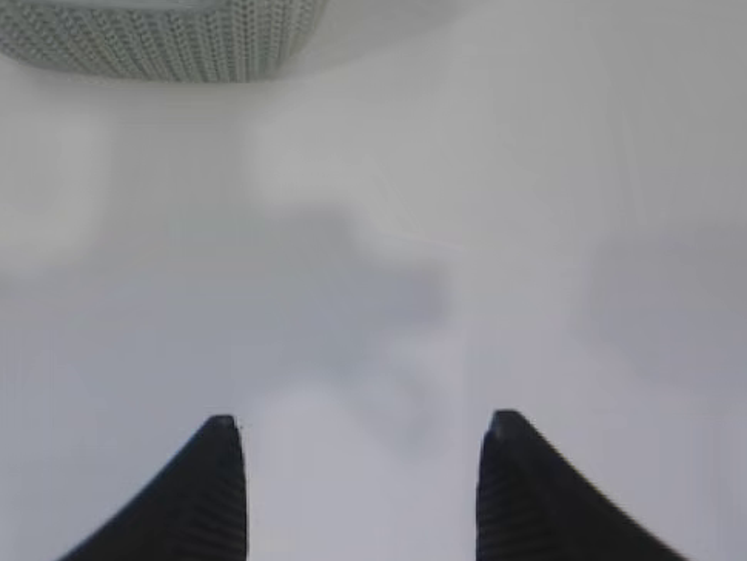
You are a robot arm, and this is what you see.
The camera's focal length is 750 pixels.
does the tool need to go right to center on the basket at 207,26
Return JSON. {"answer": false}
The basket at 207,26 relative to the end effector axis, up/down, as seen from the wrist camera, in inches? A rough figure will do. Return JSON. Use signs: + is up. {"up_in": 2}
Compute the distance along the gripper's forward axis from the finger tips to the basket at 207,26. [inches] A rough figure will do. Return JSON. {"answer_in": 6}
